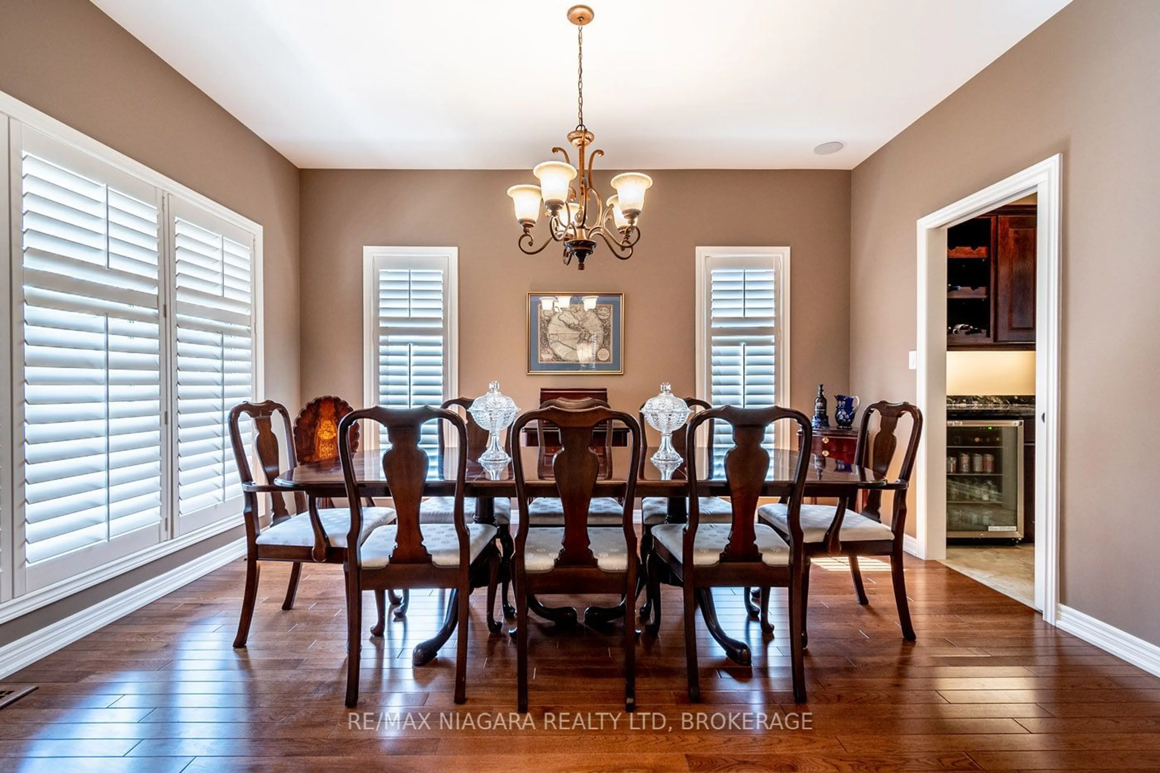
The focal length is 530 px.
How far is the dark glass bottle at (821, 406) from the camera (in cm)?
392.4
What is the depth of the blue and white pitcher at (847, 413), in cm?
393.0
